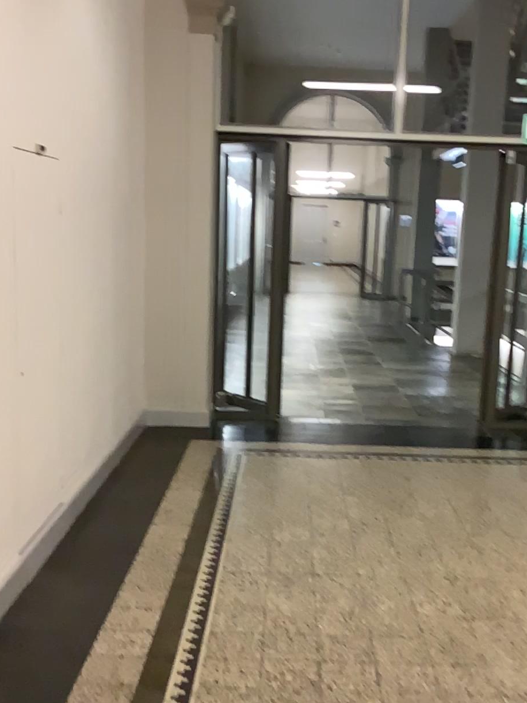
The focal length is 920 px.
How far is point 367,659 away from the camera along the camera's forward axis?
126 inches

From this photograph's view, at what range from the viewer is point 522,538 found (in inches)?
177

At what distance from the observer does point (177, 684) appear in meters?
3.01

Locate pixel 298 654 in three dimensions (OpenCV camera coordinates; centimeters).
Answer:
(12, 108, 323)

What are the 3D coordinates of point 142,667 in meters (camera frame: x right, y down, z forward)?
(-0.41, 1.07, 3.10)

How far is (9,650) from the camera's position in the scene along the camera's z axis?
3172 mm

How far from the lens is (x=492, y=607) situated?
3.66 meters

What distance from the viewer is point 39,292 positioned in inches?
150

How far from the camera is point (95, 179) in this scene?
192 inches

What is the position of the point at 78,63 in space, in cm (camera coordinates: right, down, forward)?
(-86, -134, 437)

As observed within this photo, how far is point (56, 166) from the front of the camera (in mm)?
4022

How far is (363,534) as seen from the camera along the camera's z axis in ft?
14.8
